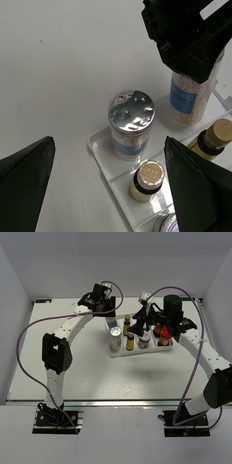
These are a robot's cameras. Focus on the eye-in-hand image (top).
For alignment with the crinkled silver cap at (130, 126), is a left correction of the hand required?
no
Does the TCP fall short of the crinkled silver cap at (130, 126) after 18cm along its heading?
no
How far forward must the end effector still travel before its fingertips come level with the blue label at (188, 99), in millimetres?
151mm
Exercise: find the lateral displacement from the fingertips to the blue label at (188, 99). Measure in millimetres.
107mm to the right
